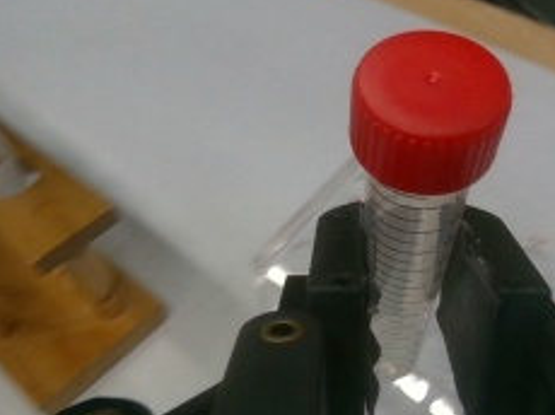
How wide must the gripper open to fit around the red cap at (430, 88)?
Roughly 18 millimetres.
